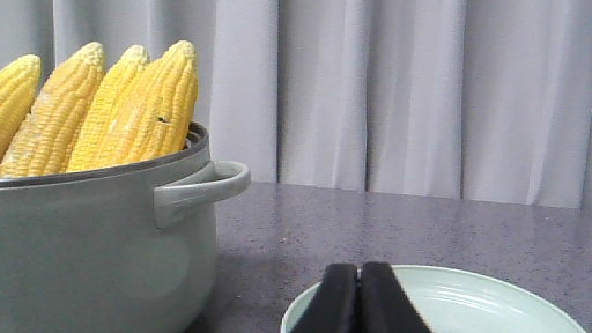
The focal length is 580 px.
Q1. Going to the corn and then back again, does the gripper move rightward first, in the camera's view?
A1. no

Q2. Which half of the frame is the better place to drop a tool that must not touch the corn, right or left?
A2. right

